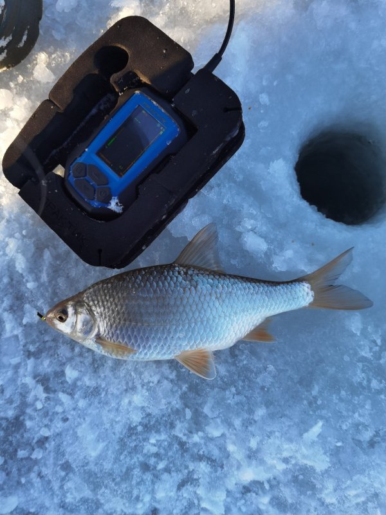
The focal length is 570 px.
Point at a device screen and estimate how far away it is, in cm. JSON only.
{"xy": [130, 140], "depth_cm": 51.7}
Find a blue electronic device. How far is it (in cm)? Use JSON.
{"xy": [123, 152], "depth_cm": 51.8}
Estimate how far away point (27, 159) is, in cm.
53.6
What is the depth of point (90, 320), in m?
0.520
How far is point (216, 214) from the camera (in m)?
0.579
